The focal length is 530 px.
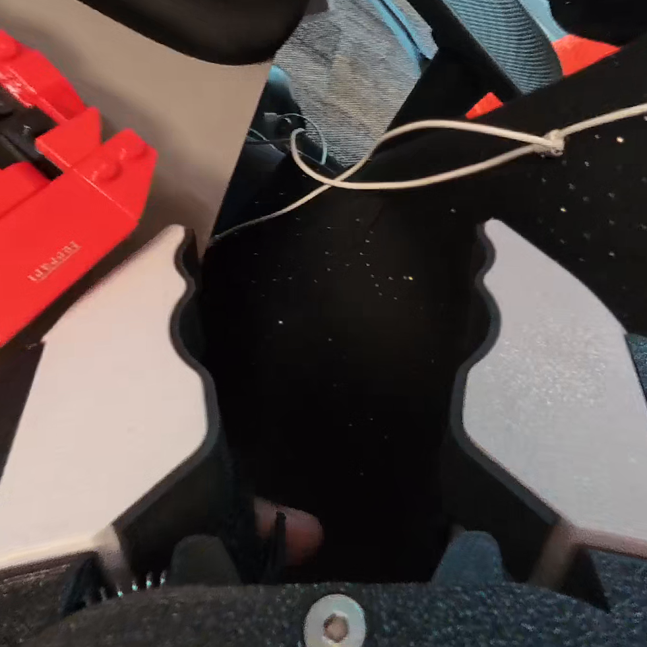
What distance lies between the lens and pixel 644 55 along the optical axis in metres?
0.16

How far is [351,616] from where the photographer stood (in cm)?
5.5

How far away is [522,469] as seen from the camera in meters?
0.07

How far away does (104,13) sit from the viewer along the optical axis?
0.487 feet

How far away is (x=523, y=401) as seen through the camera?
79 mm

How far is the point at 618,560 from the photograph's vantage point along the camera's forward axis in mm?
62

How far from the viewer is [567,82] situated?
173 mm

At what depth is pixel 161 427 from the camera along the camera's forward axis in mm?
78

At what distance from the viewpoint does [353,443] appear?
0.15 m

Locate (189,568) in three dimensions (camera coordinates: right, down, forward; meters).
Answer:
(-0.014, 0.026, 0.062)
